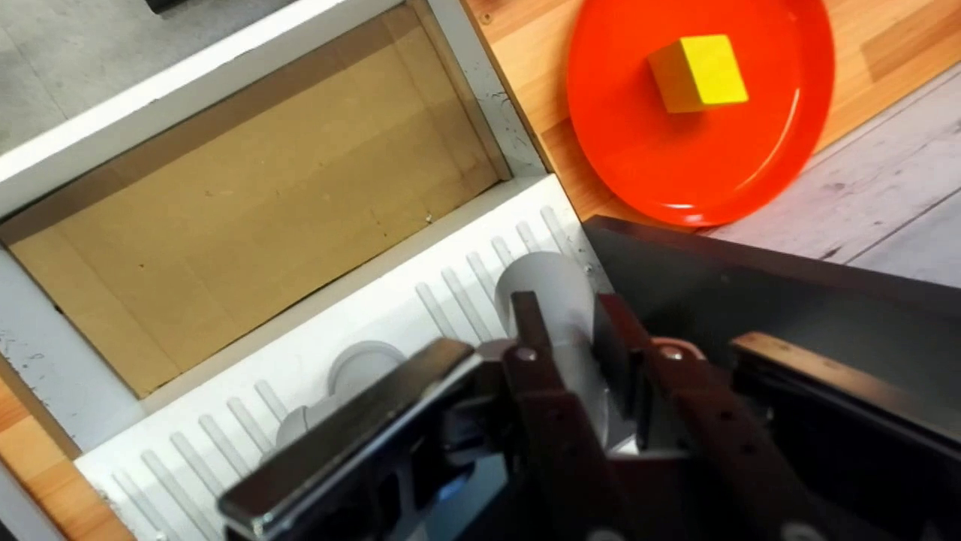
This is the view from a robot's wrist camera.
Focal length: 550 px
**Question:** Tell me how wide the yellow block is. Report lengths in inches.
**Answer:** Around 1.8in

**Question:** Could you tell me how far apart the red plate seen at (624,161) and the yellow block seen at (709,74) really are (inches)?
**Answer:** Around 2.6in

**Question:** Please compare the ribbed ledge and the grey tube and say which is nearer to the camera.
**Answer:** The grey tube

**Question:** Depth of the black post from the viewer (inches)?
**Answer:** Around 9.1in

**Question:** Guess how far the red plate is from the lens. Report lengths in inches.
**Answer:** Around 13.2in

